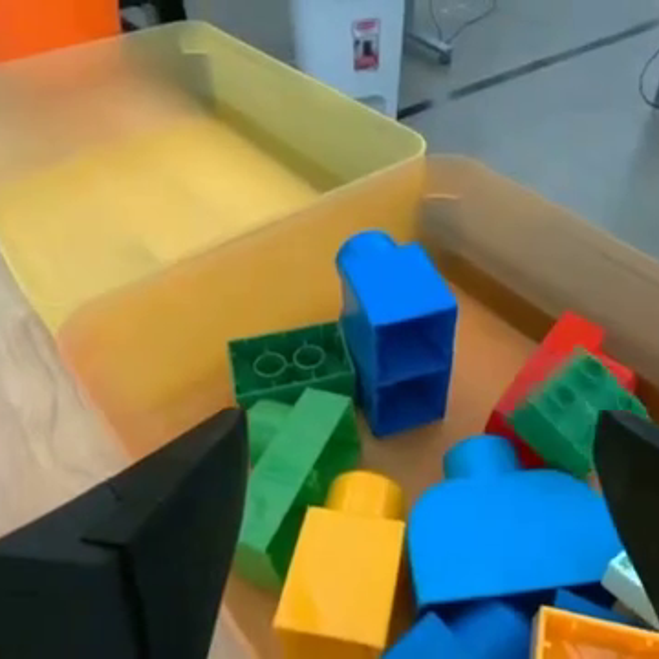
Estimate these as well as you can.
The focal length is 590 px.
Depth aside, aligning with the yellow brick seen at (337, 603) needs a move of 20 mm left and 75 mm down.
For the arm to point straight at the blue brick seen at (484, 632), its up/down shift in the gripper's own frame is 80 mm down.
The alignment correction needed for the yellow tray seen at (138, 143) in the gripper's frame is 177 mm left and 34 mm up.
To line the gripper up with the blue brick seen at (484, 632), it needs to move 21 mm right.
The axial distance from the jaws to the blue brick seen at (484, 632) is 28 mm.
